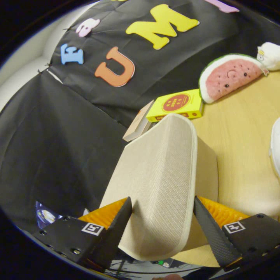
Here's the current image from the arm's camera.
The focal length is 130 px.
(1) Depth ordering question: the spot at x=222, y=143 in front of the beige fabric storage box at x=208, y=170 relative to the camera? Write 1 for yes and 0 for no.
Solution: 0
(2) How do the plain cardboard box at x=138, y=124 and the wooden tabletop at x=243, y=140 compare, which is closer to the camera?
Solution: The wooden tabletop
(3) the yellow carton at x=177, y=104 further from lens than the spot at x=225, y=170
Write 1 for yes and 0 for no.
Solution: 1
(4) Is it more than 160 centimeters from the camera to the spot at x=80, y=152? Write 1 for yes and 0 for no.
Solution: 0
